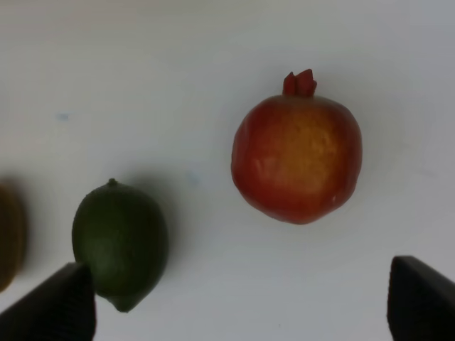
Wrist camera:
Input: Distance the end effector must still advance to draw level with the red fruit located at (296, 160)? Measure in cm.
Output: 11.6 cm from the fingertips.
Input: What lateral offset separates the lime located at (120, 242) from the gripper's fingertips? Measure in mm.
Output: It comes to 68 mm to the left.
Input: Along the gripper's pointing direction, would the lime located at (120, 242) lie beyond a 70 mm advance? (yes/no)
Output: Yes
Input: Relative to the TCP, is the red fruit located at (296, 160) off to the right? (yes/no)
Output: Yes
